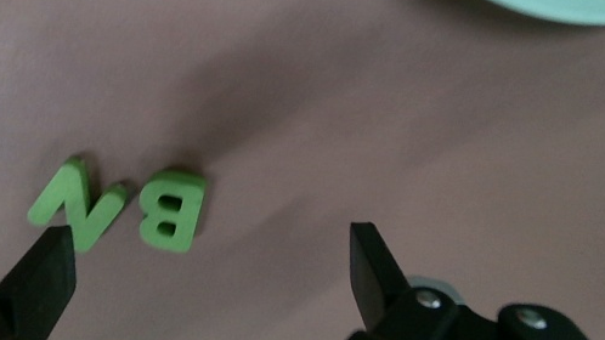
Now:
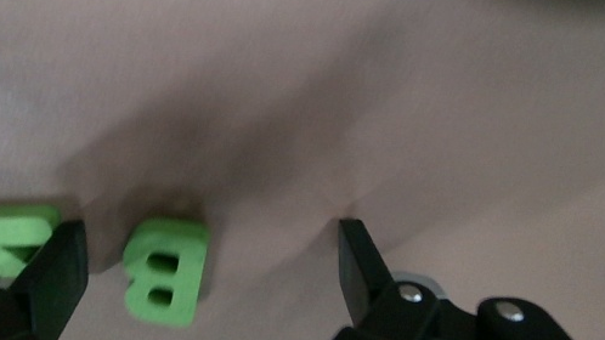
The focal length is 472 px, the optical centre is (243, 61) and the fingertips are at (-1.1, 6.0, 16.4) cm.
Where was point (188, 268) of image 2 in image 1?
[189, 208]
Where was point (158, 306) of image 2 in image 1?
[164, 235]
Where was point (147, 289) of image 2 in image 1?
[157, 222]
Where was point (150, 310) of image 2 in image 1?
[157, 238]
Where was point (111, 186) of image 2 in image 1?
[134, 143]
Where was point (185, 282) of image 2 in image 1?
[186, 218]
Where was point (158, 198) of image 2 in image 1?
[170, 153]
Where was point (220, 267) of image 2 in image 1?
[214, 208]
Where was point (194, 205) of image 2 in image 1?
[197, 161]
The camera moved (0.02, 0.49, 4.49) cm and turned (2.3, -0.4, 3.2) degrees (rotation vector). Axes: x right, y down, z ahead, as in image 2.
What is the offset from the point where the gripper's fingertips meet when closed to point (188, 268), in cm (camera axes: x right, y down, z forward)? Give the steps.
In image 1: (189, 208)
Lens distortion: small
With the camera's turn undone = (189, 208) rotated by (-2.3, 0.4, -3.2) degrees = (201, 232)
Disparity in y = 232 - 268 = -36 px
Pixels from centre = 232 - 61 = 171 px
Depth = (focal length × move down - pixels from centre × move ahead) / disparity = (472 × 0.49 - 171 × 4.49) / (-36) = (231.28 - 767.79) / (-36) = -536.51 / (-36) = 14.9 cm
Right of the camera = (x - centre x) × depth / focal length = (188 - 243) × 14.9 / 472 = -1.7 cm
Down from the camera = (y - centre y) × depth / focal length = (268 - 61) × 14.9 / 472 = 6.5 cm
From the fingertips = (right, down, depth) - fingertips = (-1.7, 6.5, 14.9) - (-1.1, 6.0, 16.4) = (-0.6, 0.5, -1.5) cm
Between the fingers? yes
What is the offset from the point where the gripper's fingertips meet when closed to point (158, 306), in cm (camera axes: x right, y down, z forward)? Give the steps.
In image 1: (164, 235)
Lens distortion: small
With the camera's turn undone = (164, 235) rotated by (-2.3, 0.4, -3.2) degrees = (177, 261)
Disparity in y = 261 - 306 = -45 px
Pixels from centre = 261 - 61 = 200 px
Depth = (focal length × move down - pixels from centre × move ahead) / disparity = (472 × 0.49 - 200 × 4.49) / (-45) = (231.28 - 898) / (-45) = -666.72 / (-45) = 14.8 cm
Right of the camera = (x - centre x) × depth / focal length = (158 - 243) × 14.8 / 472 = -2.7 cm
Down from the camera = (y - centre y) × depth / focal length = (306 - 61) × 14.8 / 472 = 7.7 cm
From the fingertips = (right, down, depth) - fingertips = (-2.7, 7.7, 14.8) - (-1.1, 6.0, 16.4) = (-1.6, 1.7, -1.6) cm
Between the fingers? maybe
